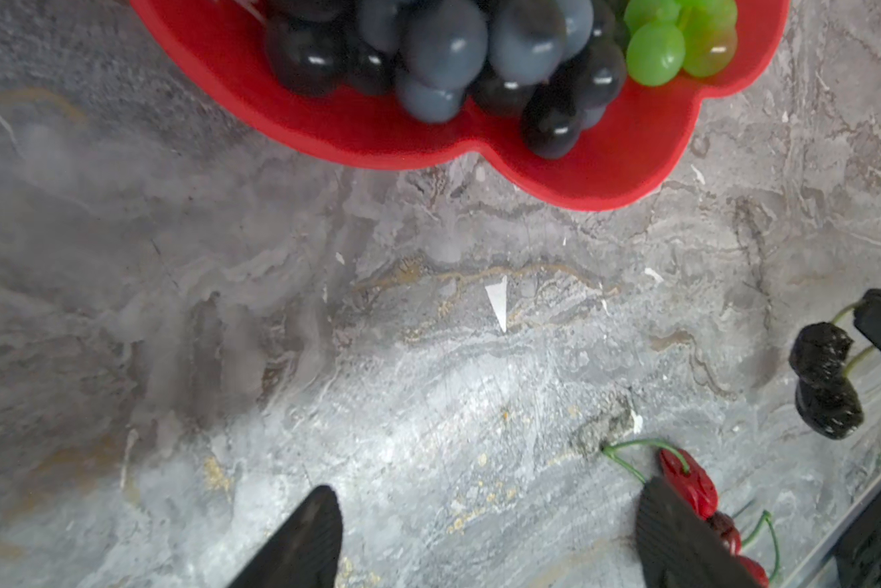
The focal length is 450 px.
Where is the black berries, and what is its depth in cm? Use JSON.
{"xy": [824, 385], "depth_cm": 21.1}
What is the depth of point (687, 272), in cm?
22.2
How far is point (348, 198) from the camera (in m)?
0.148
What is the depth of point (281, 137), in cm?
9.2
